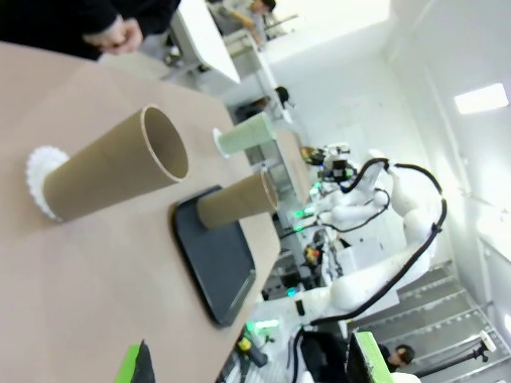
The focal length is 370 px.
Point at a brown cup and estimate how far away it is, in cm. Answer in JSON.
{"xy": [139, 157], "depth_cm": 33.5}
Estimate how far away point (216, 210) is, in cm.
74.7
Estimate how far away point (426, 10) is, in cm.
308.1
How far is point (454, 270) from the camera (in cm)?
496.1
